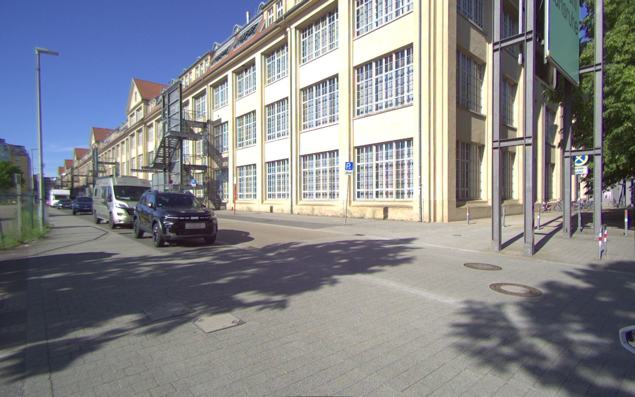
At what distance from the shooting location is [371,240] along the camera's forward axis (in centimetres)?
1086

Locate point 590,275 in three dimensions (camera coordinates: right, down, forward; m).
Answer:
(5.40, 1.43, 6.49)

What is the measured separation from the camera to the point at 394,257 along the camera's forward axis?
26.1 ft

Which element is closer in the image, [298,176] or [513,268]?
[513,268]

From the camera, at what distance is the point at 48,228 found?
14197 mm

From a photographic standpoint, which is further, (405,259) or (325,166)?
(325,166)

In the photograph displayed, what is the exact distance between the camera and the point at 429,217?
59.1 feet

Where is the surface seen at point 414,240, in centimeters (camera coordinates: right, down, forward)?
(330, 131, 1136)

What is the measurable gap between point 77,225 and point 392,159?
17115 millimetres

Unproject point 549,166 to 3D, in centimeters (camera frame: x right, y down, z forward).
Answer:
(2466, -354, 3496)

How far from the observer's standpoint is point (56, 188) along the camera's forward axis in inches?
2133

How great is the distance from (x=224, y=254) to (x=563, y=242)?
10.5 m

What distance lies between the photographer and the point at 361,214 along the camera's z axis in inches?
840

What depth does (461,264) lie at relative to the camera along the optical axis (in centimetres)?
728

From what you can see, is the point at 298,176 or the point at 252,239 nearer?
the point at 252,239

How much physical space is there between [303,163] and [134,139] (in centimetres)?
5523

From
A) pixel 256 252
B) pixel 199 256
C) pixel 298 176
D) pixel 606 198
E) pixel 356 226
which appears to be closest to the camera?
pixel 199 256

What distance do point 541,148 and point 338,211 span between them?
77.0 ft

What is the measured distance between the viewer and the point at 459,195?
2020cm

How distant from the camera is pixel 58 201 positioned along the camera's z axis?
147 ft

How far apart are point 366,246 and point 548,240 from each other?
21.2 ft

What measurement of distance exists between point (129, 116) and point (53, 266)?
76.5 meters

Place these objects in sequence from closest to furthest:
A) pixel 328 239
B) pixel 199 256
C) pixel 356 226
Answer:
pixel 199 256 → pixel 328 239 → pixel 356 226
